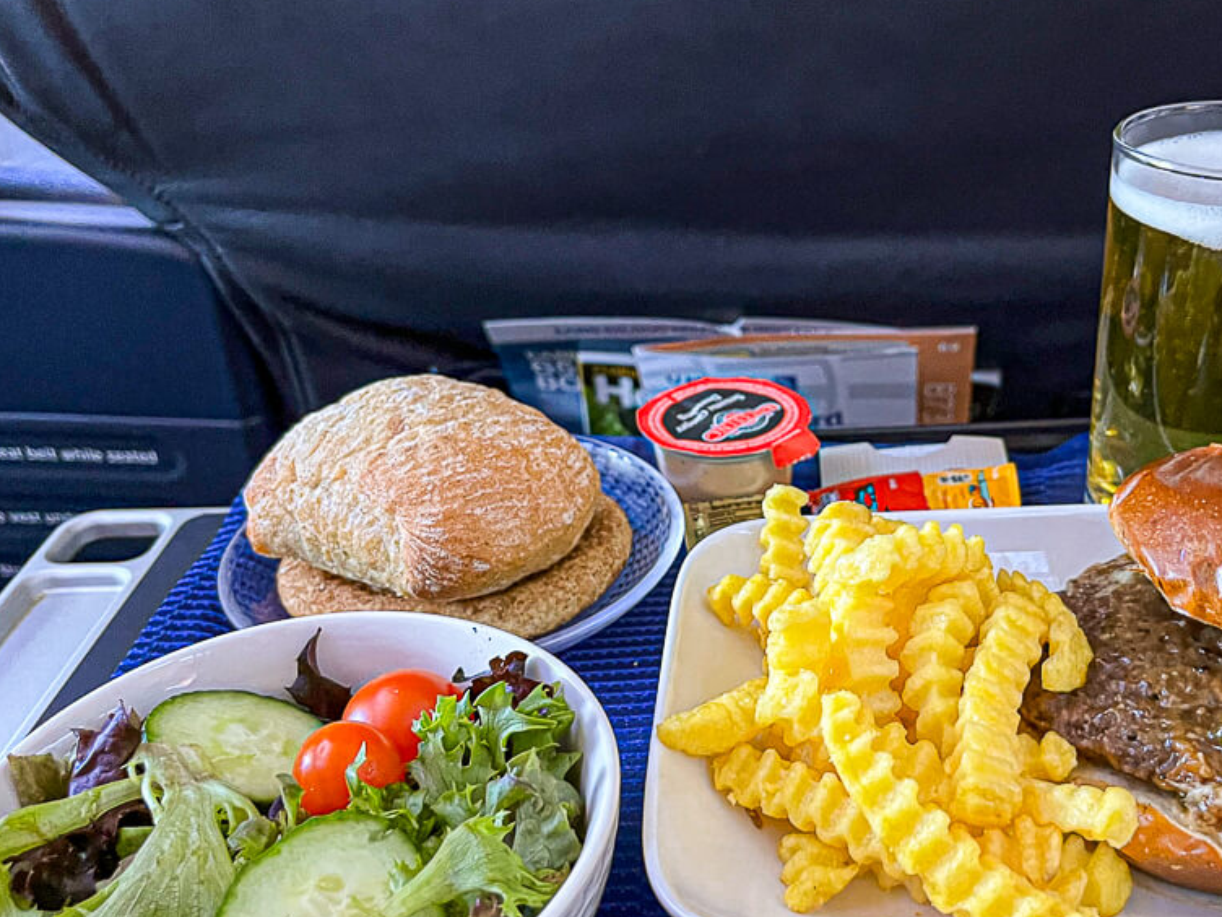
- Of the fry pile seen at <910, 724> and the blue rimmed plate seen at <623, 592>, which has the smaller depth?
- the fry pile
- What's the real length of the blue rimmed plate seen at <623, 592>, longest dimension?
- 13.3 centimetres
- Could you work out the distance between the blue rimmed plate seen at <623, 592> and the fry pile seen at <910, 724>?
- 11.1 centimetres
